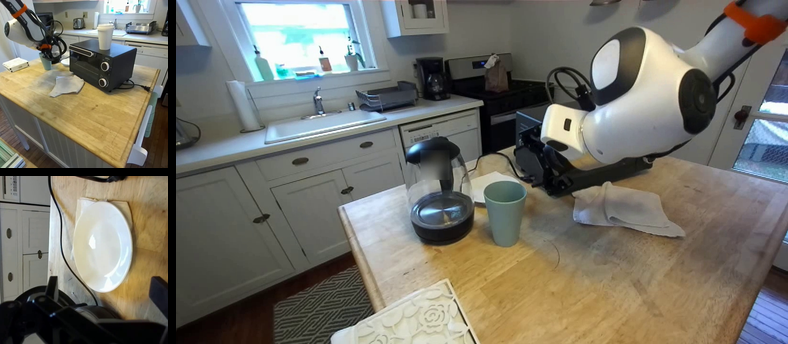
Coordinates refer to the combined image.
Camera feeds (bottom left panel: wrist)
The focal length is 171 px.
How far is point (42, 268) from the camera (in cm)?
160.7
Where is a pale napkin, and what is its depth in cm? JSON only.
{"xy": [126, 207], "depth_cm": 28.3}
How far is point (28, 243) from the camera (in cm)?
145.6
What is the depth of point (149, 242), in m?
0.263
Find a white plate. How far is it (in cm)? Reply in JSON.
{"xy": [102, 246], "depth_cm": 34.2}
